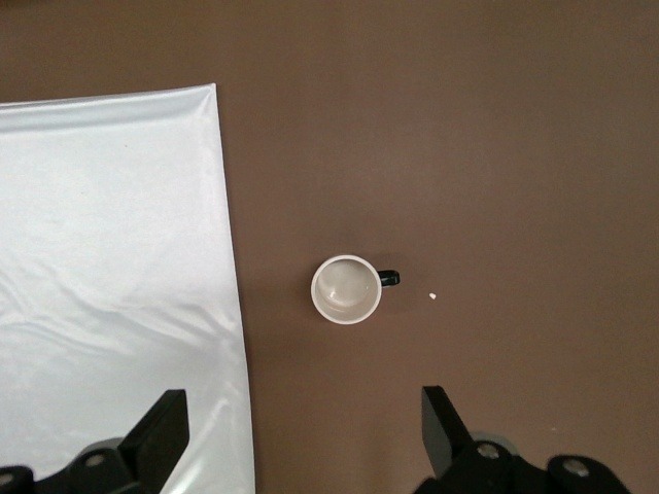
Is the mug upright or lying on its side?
Standing upright

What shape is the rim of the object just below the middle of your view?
Round, like a circle

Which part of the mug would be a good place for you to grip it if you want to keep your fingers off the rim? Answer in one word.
Handle

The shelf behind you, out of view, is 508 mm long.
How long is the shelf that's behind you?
508 mm

I need the actual distance from the spot at (211, 248) to the mug at (348, 289), not the on-screen one. In m, please. A rough figure will do. Use a full sentence.
Measured point to point, the spot at (211, 248) and the mug at (348, 289) are 0.22 m apart.

